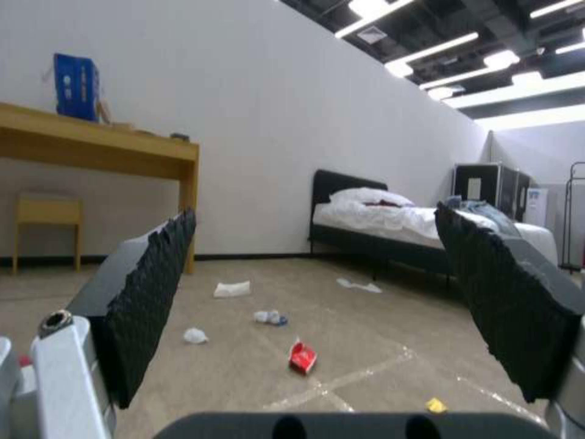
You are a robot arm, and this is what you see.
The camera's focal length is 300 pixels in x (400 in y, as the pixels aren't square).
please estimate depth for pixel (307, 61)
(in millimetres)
3458

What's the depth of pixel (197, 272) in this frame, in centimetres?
246.1

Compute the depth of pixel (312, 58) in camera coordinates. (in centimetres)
350.2

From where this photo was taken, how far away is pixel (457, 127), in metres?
5.549

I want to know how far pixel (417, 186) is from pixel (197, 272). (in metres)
3.820

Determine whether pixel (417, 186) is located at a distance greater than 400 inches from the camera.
No

